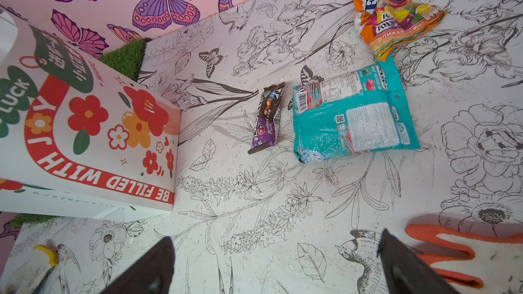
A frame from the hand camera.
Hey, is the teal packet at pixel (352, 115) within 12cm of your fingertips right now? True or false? False.
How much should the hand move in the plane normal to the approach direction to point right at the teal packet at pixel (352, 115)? Right: 10.8cm, then down: 2.8cm.
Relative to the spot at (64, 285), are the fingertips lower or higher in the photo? Higher.
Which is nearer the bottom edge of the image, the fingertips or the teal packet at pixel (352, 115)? The fingertips.
